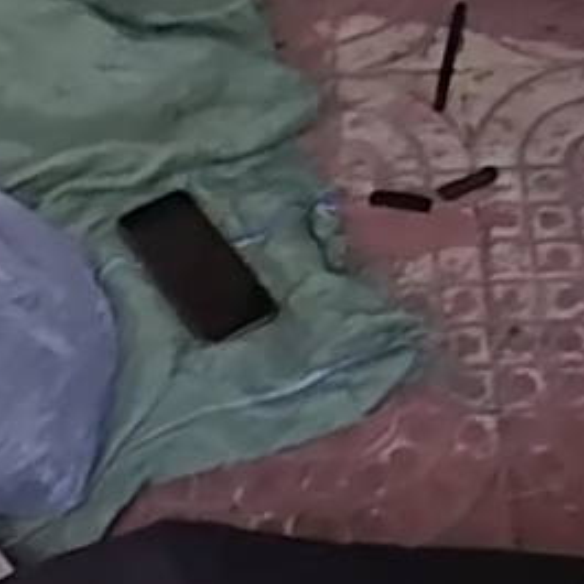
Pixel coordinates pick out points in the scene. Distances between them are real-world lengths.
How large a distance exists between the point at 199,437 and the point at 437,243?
0.32 meters

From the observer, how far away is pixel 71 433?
99.8 cm

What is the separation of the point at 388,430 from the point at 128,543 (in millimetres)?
415

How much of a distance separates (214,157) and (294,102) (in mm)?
108

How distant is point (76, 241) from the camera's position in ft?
3.75

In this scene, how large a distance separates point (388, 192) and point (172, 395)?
1.039 ft

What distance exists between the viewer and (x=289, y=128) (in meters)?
1.25

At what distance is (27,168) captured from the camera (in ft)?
3.92

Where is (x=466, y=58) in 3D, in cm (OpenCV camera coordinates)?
(18.3, -24.7, 134.5)

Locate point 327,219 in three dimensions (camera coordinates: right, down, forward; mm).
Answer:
(32, -68, 1182)

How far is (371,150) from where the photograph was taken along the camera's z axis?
1.26 metres

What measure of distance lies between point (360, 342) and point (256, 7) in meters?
0.44

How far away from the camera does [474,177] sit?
1257 mm

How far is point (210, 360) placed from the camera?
43.11 inches

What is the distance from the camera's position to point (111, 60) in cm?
126.3

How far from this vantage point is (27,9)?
4.157ft

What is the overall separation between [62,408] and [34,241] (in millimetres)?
183

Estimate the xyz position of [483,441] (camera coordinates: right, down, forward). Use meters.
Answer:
(0.161, 0.127, 1.079)
